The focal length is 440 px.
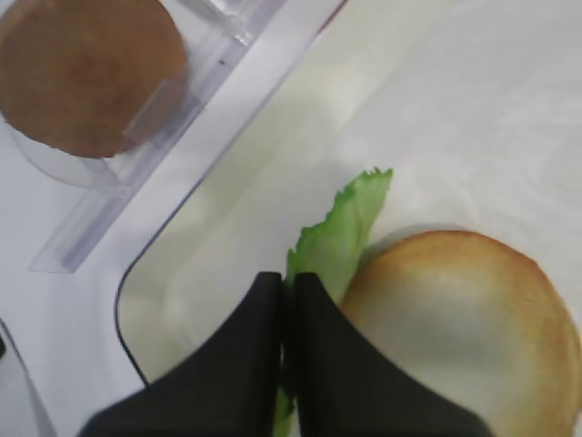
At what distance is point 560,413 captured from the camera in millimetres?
147

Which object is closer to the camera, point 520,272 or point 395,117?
point 520,272

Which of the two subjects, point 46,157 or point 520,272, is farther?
point 46,157

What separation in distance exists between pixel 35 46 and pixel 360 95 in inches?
5.80

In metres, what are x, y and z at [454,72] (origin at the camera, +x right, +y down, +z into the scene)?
(0.071, -0.058, 0.196)

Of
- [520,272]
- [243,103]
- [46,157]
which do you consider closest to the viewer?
[520,272]

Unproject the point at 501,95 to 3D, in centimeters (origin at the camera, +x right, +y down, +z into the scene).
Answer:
(8.6, -4.6, 18.6)

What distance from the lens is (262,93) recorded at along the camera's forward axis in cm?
24.5

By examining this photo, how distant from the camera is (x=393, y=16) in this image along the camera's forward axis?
0.213 metres

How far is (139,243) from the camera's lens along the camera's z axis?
0.879ft

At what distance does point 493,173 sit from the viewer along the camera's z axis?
18.2cm

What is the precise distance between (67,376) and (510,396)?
0.250 metres

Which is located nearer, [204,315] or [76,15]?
[76,15]

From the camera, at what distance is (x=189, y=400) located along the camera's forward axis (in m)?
0.061

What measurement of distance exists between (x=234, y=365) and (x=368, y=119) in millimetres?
160

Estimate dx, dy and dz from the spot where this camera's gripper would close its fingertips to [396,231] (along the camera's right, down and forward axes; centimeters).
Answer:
(4.6, -1.3, 7.3)

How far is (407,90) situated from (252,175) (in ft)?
0.286

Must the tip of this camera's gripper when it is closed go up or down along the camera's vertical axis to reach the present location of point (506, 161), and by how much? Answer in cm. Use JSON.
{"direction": "up", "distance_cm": 4.3}

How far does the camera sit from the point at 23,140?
33.6 centimetres

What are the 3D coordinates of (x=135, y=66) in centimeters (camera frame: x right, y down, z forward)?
(-8.1, -7.1, 23.0)

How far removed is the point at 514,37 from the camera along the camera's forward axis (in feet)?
0.615

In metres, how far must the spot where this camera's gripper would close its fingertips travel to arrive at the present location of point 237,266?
0.113

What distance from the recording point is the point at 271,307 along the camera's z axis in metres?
0.096

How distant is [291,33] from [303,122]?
55 millimetres

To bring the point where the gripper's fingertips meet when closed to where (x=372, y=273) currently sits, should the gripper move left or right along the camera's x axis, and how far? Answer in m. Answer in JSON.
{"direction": "right", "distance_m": 0.033}

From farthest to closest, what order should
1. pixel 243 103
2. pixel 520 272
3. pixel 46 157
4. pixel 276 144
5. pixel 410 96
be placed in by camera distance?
pixel 46 157 > pixel 243 103 > pixel 276 144 > pixel 410 96 > pixel 520 272

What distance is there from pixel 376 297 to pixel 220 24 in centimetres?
18.4
